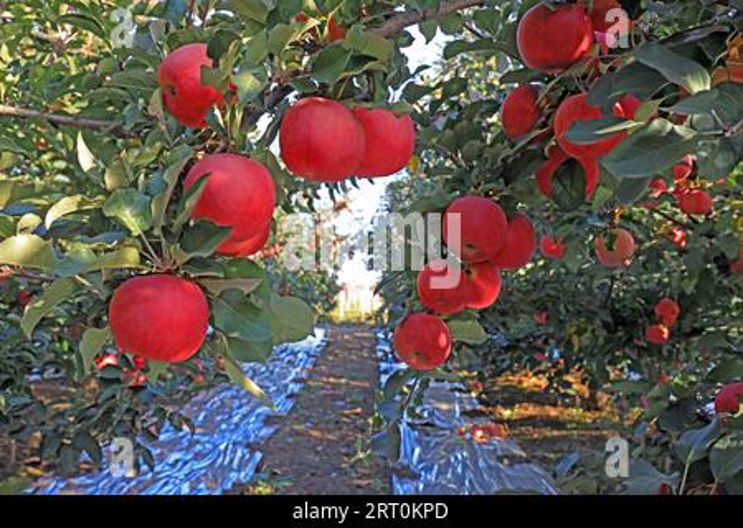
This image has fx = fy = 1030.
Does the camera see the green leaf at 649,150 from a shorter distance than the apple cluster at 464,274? Yep.
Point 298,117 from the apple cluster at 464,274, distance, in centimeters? 39.5 centimeters.
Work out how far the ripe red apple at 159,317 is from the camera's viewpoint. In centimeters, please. 89.3 centimeters.
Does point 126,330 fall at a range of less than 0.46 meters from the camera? Nope.
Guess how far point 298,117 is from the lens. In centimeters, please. 99.4 centimeters.
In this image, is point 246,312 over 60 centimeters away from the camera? Yep.
